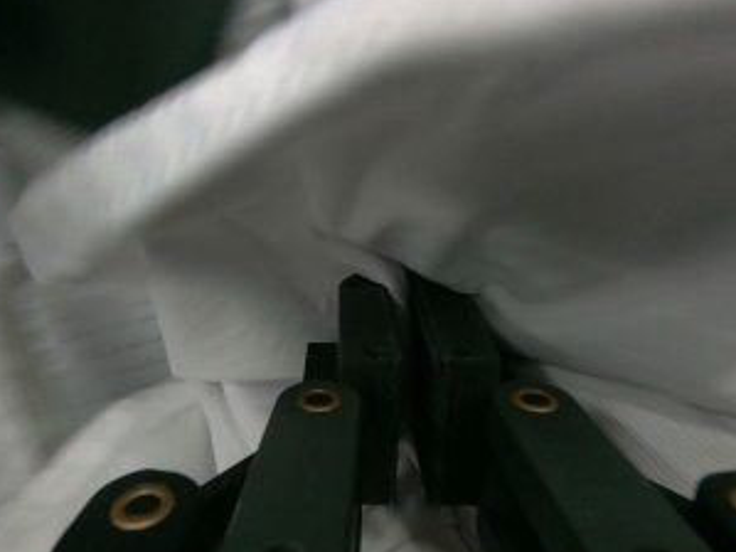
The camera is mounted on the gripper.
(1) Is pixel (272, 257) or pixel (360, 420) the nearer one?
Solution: Pixel (360, 420) is nearer.
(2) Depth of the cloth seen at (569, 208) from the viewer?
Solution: Maybe 3.3 in.
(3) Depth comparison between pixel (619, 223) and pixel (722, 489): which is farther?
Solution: Pixel (619, 223), by depth.
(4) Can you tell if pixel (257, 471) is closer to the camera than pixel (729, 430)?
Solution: Yes.
